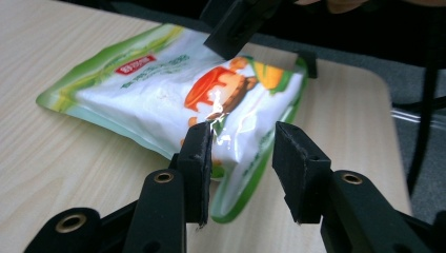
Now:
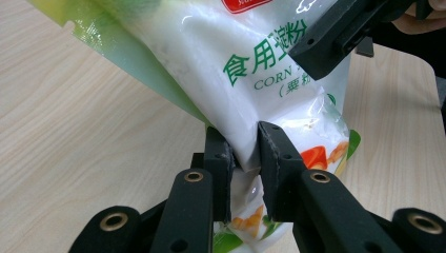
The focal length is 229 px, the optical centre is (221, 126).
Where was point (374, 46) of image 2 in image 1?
[319, 64]
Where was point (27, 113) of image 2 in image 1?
out of view
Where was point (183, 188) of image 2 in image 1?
on the gripper
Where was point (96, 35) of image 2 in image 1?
moved
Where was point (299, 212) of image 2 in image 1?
on the gripper
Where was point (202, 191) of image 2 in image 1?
on the gripper
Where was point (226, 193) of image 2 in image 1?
on the gripper
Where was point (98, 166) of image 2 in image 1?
out of view
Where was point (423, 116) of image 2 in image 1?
[377, 154]
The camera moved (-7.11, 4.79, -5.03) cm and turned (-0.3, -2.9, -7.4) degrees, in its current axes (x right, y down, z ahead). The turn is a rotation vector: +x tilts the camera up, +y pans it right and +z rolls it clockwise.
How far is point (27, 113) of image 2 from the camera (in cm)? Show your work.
Match in image 1: out of view, so can't triangulate
Depth ≈ 18.8 cm
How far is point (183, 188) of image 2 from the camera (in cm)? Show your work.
Match in image 1: it moves with the camera, so can't triangulate
Depth ≈ 6.4 cm
